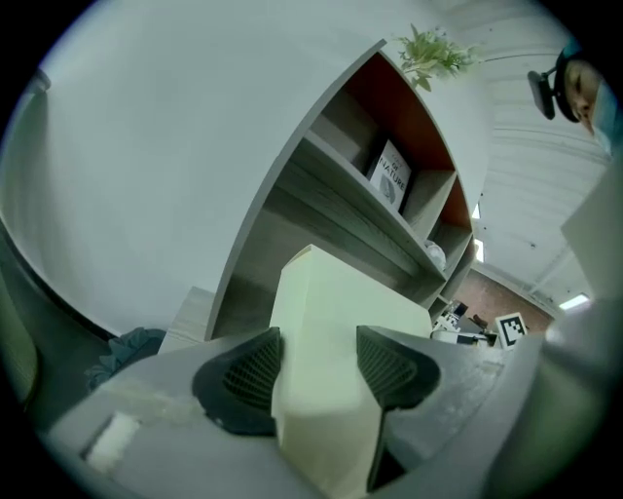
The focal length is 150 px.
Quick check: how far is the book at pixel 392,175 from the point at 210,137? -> ~39.8cm
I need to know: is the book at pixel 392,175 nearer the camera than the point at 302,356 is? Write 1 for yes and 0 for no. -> 0
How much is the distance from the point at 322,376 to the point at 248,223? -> roughly 16.3cm
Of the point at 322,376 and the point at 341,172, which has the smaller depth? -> That would be the point at 322,376.
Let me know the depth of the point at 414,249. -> It's roughly 33.3cm from the lens.
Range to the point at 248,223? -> 16.1cm, roughly.
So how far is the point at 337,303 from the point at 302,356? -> About 4.4cm.
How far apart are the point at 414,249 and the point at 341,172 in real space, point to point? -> They're about 28.3cm apart.
